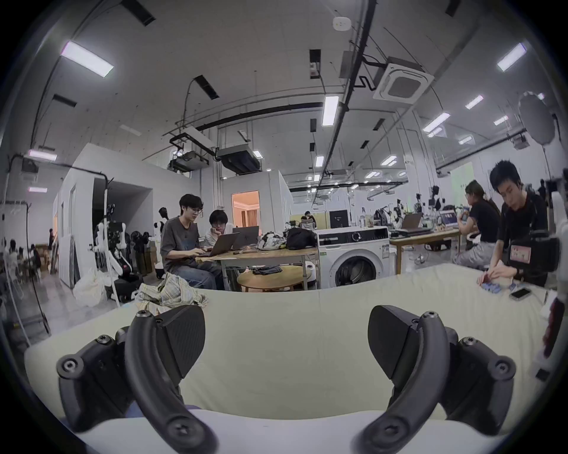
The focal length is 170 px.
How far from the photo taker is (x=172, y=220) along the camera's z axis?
4.634 feet

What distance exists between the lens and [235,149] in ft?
15.495

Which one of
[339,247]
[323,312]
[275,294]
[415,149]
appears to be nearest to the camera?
[323,312]

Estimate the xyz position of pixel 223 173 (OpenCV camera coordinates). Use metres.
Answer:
(-2.464, -2.183, 6.346)

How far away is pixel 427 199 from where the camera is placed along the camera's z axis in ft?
14.639

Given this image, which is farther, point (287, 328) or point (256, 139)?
point (256, 139)

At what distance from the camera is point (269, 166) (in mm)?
8151

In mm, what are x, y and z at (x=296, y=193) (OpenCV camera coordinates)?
(595, -1706, 8200)

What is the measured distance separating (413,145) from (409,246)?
13.199ft

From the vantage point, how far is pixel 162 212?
296.2 centimetres

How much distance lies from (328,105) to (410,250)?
12.691ft

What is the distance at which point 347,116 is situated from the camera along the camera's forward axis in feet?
18.217

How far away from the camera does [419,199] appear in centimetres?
398.0

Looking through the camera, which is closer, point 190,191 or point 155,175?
point 155,175

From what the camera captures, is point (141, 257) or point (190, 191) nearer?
point (141, 257)

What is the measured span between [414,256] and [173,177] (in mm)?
7005

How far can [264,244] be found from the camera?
4.570 ft

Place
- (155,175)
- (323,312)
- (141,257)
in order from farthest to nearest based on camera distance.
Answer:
(155,175) → (141,257) → (323,312)

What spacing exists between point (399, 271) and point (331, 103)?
3421 mm

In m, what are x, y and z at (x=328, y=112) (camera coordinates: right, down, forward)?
(1.009, -2.636, 3.179)

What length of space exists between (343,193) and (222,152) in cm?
576.1

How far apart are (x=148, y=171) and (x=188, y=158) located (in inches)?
54.46

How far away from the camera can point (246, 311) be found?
0.666 m
